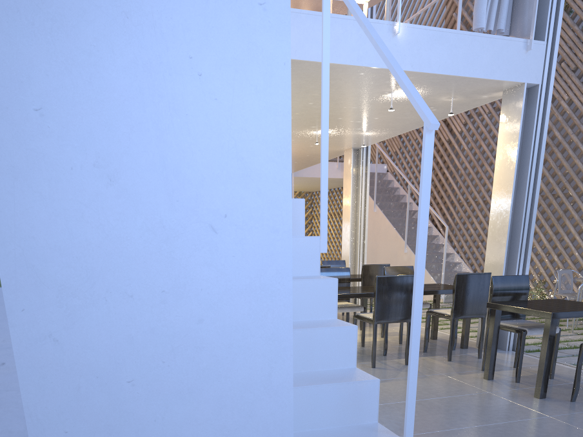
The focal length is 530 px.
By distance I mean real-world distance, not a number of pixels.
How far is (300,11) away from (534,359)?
1.80 meters

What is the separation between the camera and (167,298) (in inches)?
14.6

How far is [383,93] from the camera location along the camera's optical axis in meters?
2.93

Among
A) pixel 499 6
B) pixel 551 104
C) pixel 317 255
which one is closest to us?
pixel 317 255

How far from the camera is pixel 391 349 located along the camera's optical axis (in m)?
2.80

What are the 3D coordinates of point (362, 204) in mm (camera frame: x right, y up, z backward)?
(560, 91, -4539)

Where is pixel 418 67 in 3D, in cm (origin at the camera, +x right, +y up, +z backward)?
(53, 58, -259)

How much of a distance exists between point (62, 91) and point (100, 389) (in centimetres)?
18

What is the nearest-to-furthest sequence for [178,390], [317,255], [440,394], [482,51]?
[178,390]
[317,255]
[440,394]
[482,51]

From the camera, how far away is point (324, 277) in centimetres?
127

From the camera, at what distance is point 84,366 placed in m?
0.35

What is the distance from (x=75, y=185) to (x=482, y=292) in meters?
2.46

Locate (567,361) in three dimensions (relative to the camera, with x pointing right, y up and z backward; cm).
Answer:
(133, -65, -248)

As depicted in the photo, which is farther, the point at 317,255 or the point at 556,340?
the point at 556,340

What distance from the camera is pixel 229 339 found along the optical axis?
0.38 meters

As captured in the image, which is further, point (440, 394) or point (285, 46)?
point (440, 394)

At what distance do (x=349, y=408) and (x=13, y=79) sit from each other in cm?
83

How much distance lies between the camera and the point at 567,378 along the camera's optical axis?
2.16 m

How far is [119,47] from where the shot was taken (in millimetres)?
371

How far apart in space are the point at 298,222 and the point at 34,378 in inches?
44.6

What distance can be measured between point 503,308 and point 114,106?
200cm

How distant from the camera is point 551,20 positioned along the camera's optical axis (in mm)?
2803
